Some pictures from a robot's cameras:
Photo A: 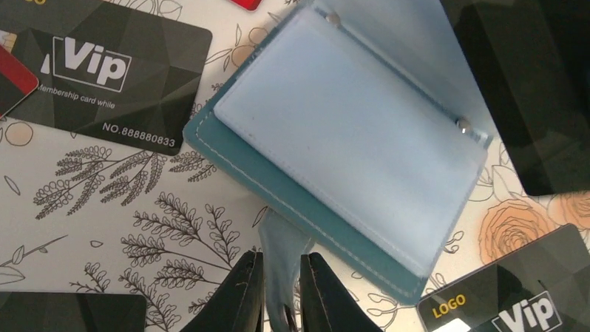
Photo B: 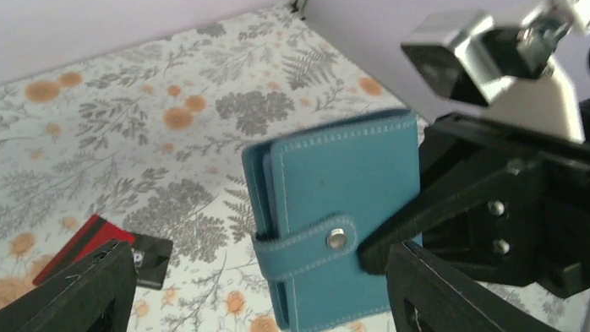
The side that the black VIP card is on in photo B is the left.
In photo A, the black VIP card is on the left.
